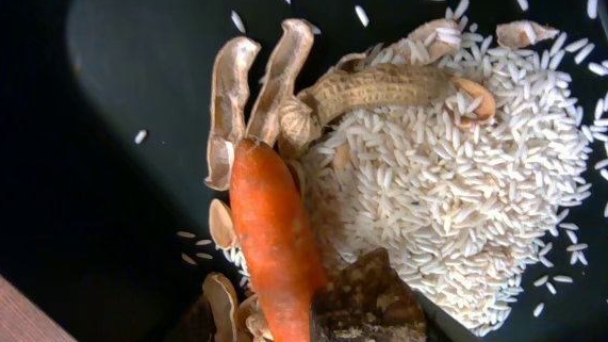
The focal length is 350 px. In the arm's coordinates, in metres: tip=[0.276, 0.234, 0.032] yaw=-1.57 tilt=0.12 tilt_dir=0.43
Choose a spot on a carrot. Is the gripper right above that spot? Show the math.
Carrot: at (269, 214)
Where the gripper would land: (307, 294)
Gap right in the image ≈ -0.011 m
Gap up in the image ≈ 0.025 m
Image right, in the arm's axes = (cos(yaw), sin(yaw)) = (cos(-1.57), sin(-1.57)) = (0.001, -1.000)
Image up, in the arm's axes = (-sin(yaw), cos(yaw)) = (1.000, 0.001)
Move = gap right · image right + gap up · image up = -0.011 · (0.001, -1.000) + 0.025 · (1.000, 0.001) = (0.025, 0.011) m
Goal = tip + move = (0.276, 0.234) + (0.025, 0.011) = (0.301, 0.245) m
Distance to move = √(0.025² + 0.011²) = 0.027 m
Lined up (within 0.02 m)? 0.027 ≥ 0.02, so no
